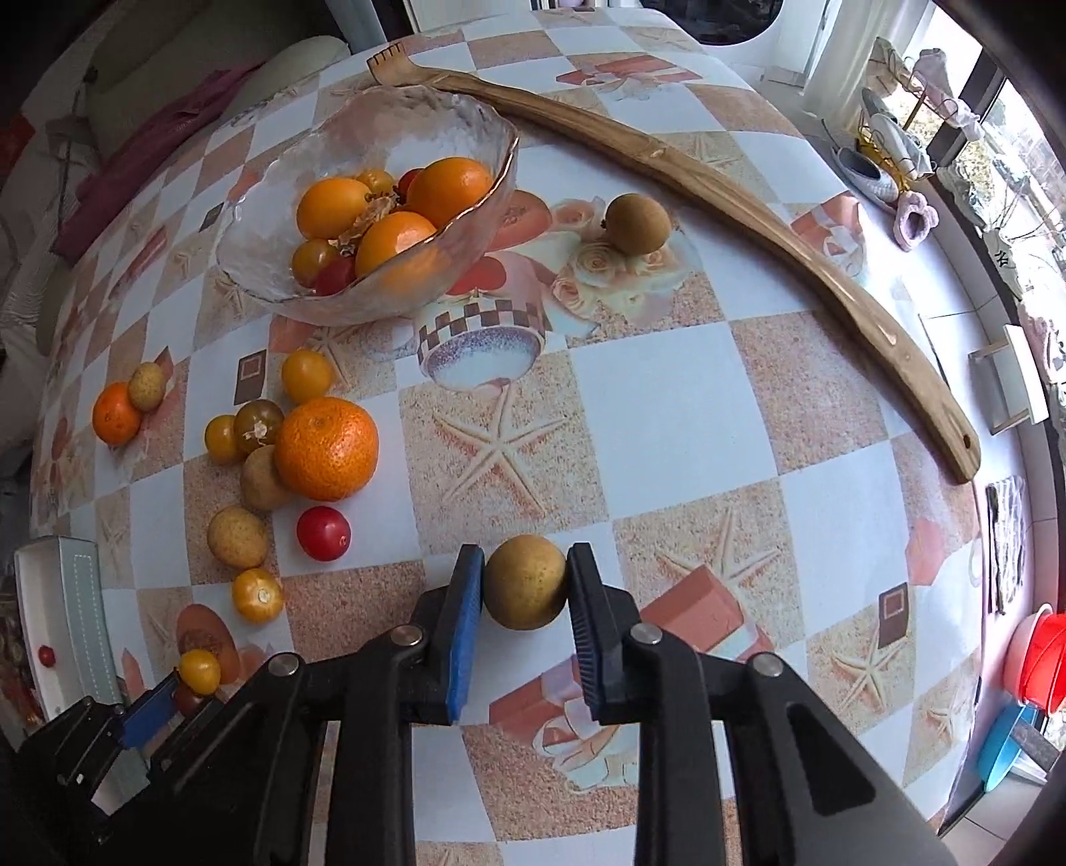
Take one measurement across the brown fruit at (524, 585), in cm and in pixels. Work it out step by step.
True size ~ 2.7 cm
Edge pixels: (524, 533), (524, 631)
Size in the image = 631 - 533 = 98 px
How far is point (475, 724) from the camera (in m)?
0.124
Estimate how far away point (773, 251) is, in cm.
14.1
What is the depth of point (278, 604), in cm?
13.2
